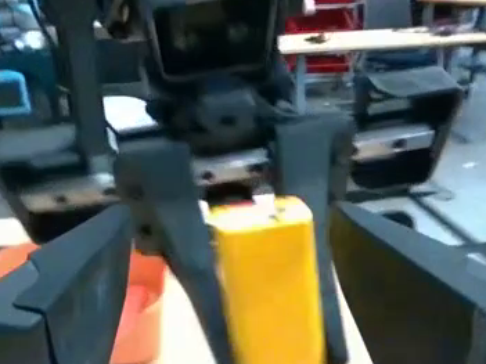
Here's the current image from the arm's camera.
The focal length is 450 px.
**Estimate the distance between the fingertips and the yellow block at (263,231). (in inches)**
0.4

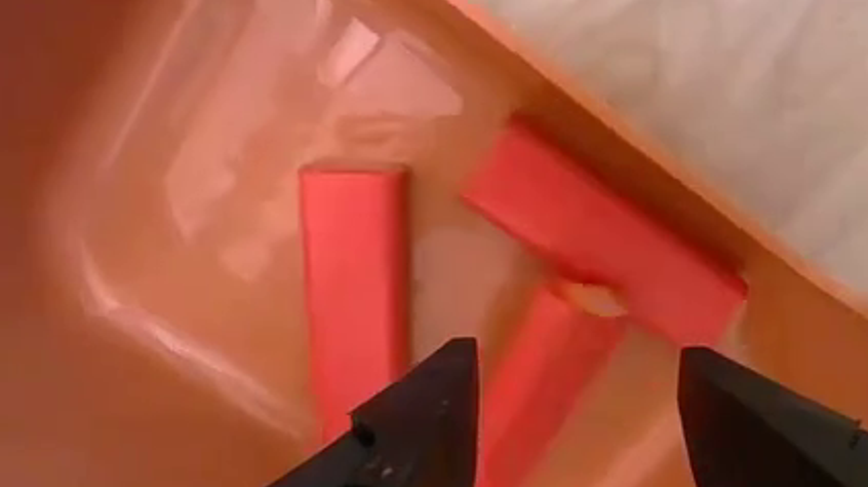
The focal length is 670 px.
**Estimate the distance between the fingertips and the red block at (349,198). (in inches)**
3.1

